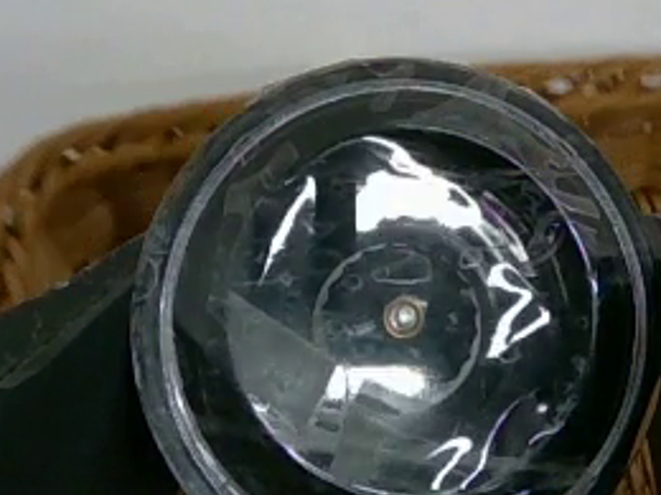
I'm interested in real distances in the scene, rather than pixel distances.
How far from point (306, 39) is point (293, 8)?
1.3 centimetres

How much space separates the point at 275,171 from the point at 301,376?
2.4 centimetres

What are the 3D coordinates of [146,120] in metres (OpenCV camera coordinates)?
(-0.047, -0.033, 0.262)

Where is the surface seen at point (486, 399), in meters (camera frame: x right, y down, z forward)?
(0.018, 0.017, 0.114)

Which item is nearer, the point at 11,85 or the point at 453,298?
the point at 453,298

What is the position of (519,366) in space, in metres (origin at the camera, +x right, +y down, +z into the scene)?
(0.022, 0.014, 0.115)

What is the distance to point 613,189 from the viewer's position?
121 mm

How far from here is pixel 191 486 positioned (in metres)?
0.111

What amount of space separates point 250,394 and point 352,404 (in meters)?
0.011

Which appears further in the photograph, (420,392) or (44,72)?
(44,72)

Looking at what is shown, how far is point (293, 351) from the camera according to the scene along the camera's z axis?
0.374 feet

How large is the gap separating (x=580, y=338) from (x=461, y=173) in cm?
2.4

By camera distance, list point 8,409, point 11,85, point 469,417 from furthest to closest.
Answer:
point 11,85, point 469,417, point 8,409

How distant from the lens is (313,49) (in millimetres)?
343

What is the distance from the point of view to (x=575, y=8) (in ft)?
1.170

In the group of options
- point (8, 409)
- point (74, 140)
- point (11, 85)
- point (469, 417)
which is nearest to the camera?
point (8, 409)

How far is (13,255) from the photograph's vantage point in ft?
0.816

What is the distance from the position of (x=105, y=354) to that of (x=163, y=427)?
11mm

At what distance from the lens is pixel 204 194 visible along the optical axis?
4.64 inches

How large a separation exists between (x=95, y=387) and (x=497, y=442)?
4.4cm

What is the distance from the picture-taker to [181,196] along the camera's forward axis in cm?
11.7

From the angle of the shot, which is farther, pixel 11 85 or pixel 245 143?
pixel 11 85

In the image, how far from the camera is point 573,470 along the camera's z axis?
11.3cm
